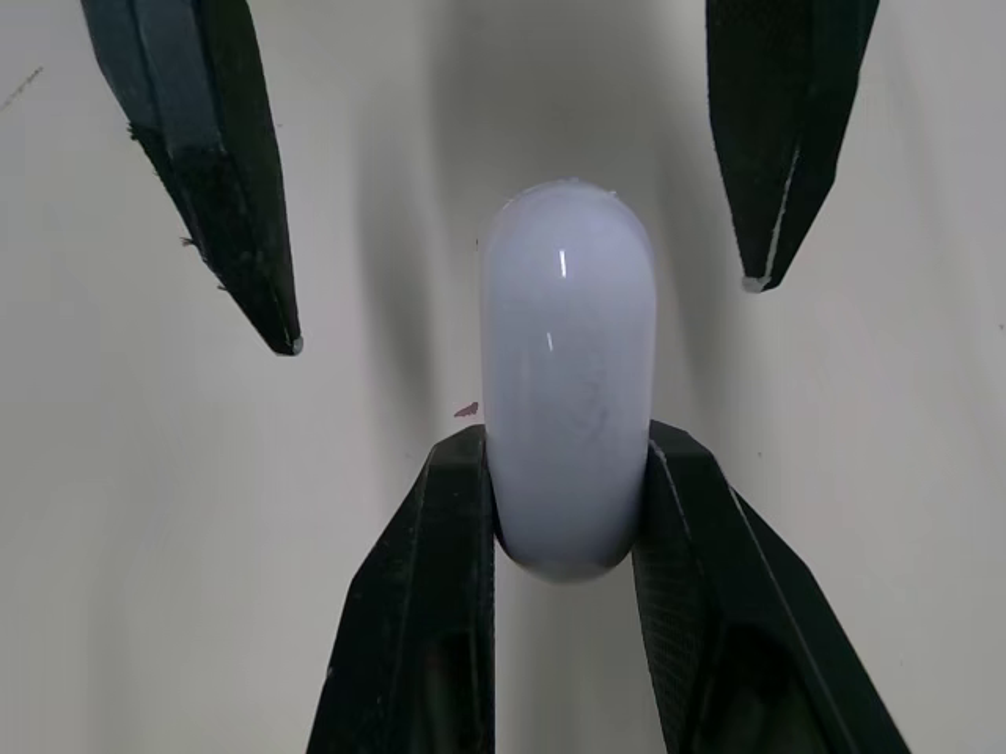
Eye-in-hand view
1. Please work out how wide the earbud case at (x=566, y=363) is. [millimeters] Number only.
20
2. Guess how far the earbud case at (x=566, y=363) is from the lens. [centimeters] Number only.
6.8
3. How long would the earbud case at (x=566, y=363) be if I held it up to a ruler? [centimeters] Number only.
4.9
